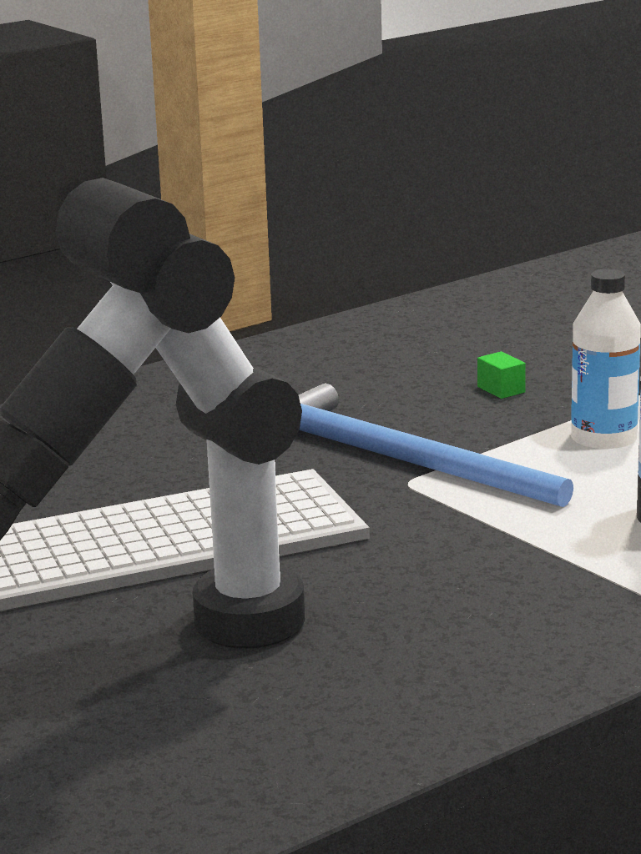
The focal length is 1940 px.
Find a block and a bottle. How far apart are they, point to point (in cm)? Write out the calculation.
Block: at (501, 374), depth: about 188.1 cm
Bottle: at (605, 366), depth: about 173.6 cm
Difference across the image: about 8.0 cm
Depth difference = 188.1 - 173.6 = 14.5 cm
Distance = sqrt(difference across the image^2 + depth difference^2) = sqrt(8.0^2 + 14.5^2) = 16.6 cm
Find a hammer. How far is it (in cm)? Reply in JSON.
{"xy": [427, 450], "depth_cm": 172.3}
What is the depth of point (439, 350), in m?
2.02
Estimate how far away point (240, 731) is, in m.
1.34
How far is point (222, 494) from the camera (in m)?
1.42
